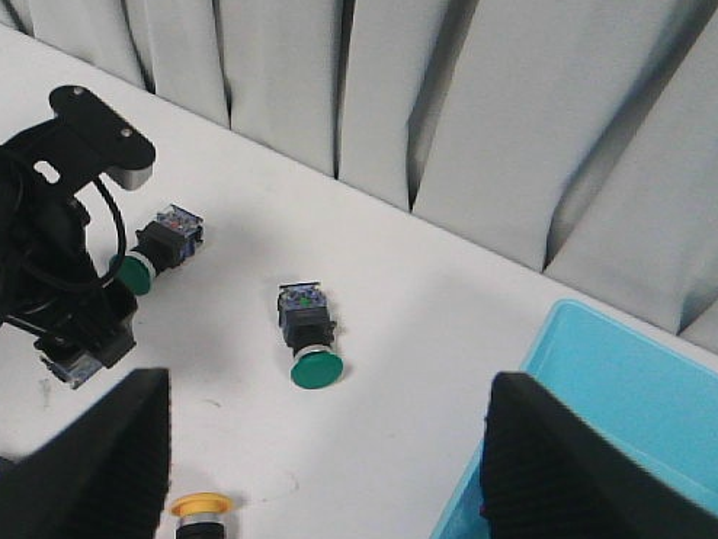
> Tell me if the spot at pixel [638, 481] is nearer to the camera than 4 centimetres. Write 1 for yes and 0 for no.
0
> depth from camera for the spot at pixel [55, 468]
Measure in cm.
8.0 centimetres
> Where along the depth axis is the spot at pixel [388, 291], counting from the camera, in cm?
59.7 centimetres
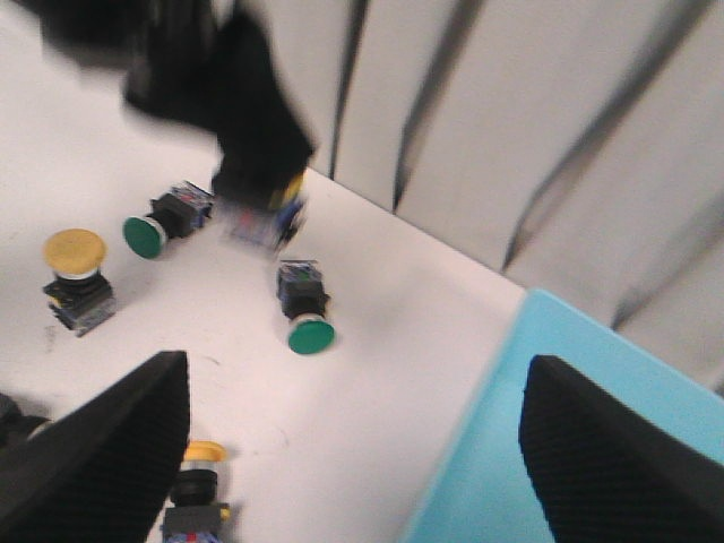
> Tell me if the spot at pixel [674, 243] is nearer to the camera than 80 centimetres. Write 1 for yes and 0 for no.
1
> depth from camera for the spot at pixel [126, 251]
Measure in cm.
48.0 centimetres
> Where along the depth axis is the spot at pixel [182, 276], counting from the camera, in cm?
47.8 centimetres
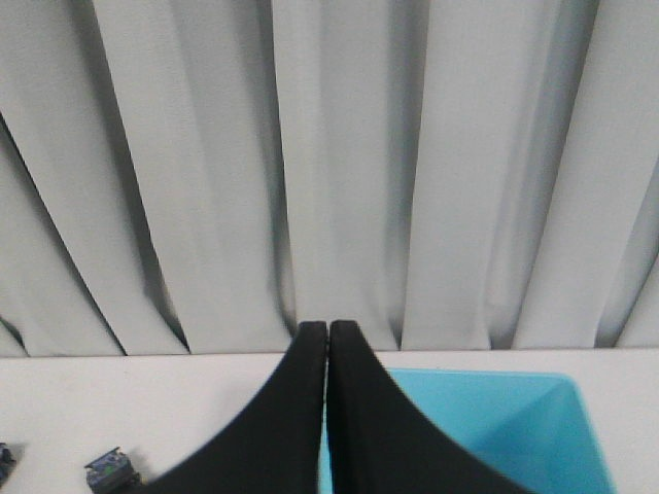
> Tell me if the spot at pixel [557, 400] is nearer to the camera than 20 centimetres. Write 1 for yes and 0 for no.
0
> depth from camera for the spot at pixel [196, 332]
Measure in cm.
56.8 centimetres
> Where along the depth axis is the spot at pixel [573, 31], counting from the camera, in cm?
37.9 centimetres
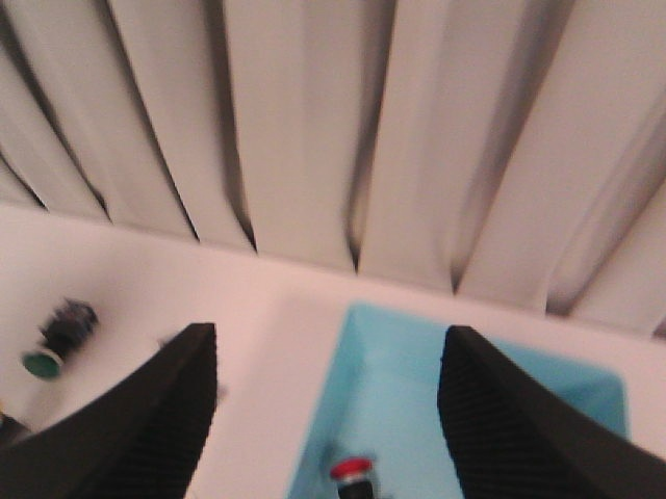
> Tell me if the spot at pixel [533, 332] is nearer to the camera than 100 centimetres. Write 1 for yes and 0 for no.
1
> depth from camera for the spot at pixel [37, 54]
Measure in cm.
46.9 centimetres
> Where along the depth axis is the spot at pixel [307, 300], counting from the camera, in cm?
59.0 centimetres
